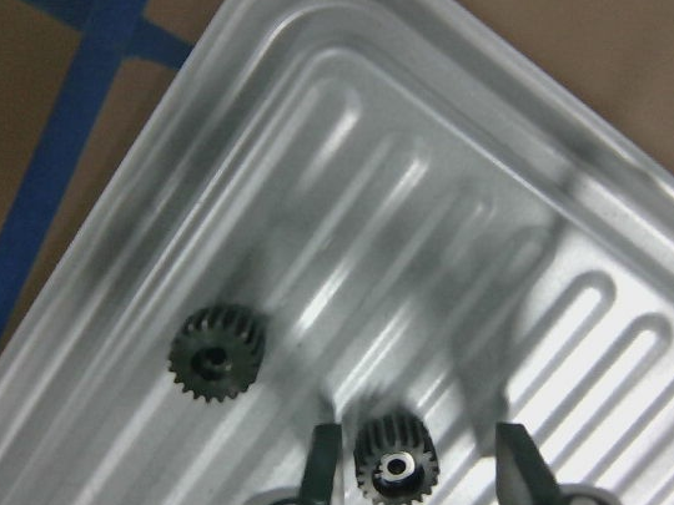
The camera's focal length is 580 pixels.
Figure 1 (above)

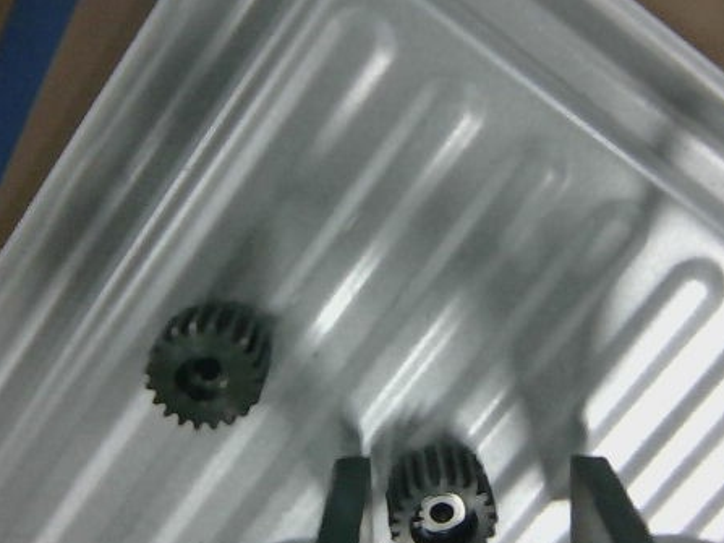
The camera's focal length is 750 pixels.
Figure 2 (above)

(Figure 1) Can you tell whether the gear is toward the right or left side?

left

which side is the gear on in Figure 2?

left

